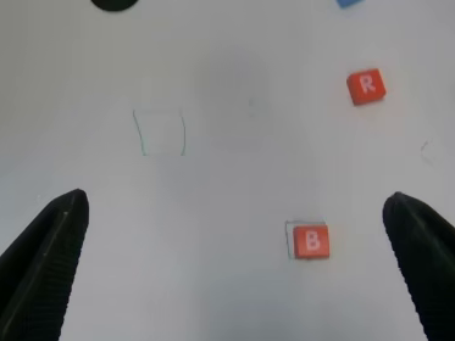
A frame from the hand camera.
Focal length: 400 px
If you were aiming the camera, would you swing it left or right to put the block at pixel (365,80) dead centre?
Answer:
right
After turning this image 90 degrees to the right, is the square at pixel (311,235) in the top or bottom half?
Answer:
bottom
